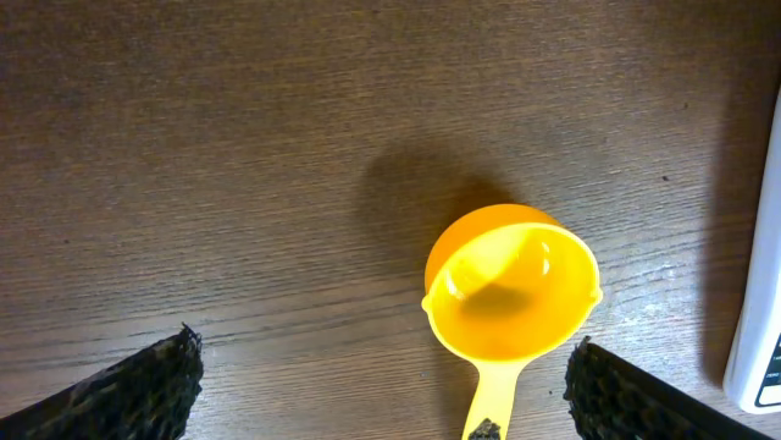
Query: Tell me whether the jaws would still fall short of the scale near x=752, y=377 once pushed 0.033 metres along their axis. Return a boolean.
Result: true
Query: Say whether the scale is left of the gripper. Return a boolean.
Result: false
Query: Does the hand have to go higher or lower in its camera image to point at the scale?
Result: Down, in the image.
